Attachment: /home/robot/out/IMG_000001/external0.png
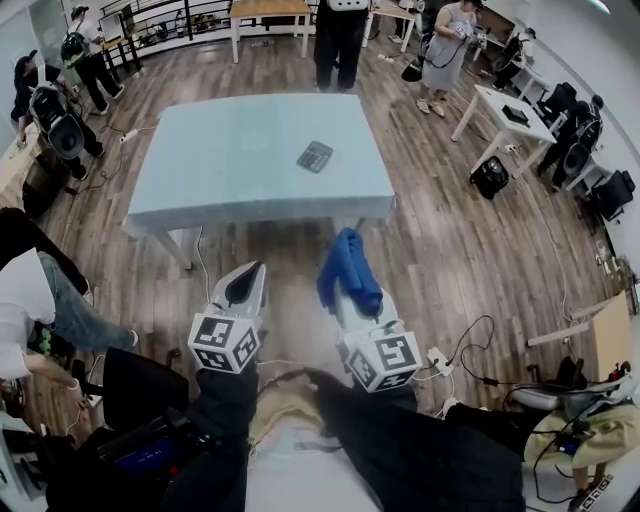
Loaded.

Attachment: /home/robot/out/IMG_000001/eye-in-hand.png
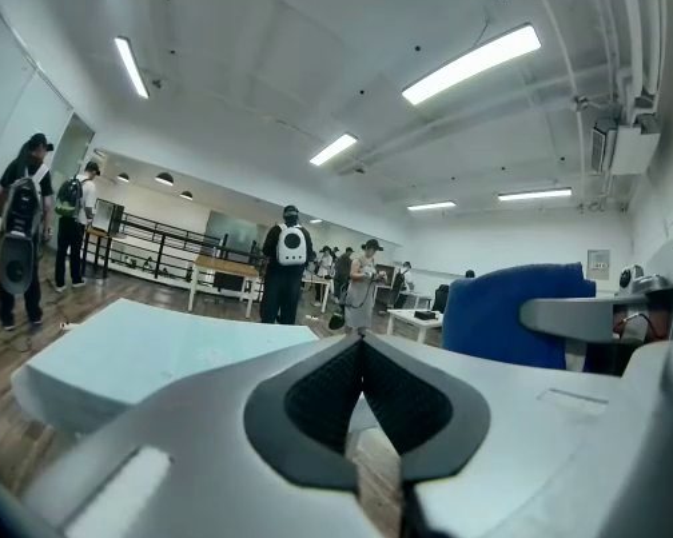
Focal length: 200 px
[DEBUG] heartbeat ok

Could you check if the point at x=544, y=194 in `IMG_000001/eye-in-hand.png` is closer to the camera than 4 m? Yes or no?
yes
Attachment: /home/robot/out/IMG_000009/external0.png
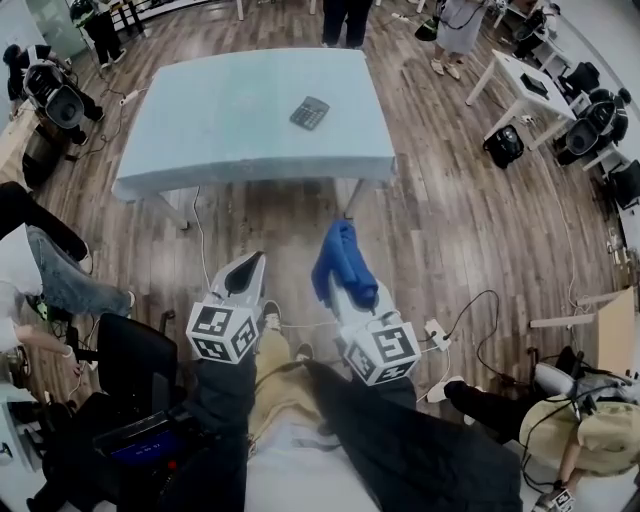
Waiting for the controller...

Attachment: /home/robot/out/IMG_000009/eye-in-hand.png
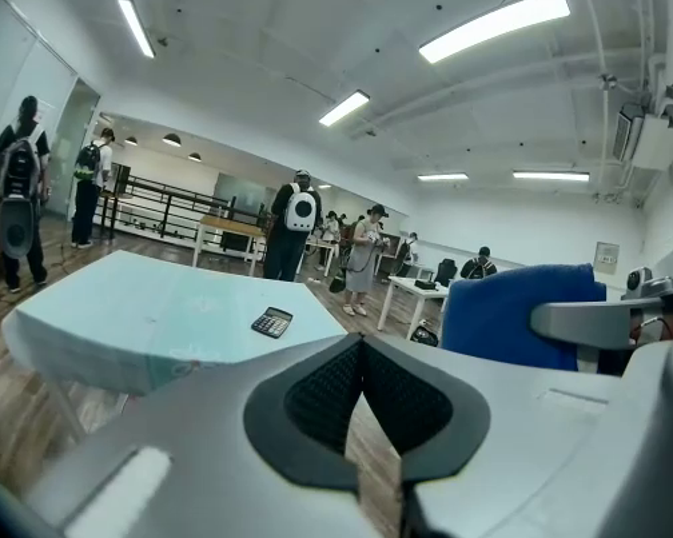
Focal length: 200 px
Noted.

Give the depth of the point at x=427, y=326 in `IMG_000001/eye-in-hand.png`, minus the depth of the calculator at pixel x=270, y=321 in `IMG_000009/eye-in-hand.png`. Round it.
1.3 m
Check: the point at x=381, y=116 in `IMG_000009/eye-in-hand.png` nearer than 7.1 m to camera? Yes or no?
yes
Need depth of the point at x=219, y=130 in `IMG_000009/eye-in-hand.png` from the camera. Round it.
3.1 m
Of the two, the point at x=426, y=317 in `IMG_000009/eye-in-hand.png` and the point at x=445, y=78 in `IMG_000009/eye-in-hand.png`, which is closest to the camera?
the point at x=445, y=78 in `IMG_000009/eye-in-hand.png`
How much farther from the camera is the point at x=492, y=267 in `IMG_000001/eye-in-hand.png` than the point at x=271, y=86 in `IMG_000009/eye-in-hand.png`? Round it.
1.0 m
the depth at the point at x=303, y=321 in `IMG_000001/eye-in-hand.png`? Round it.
3.8 m
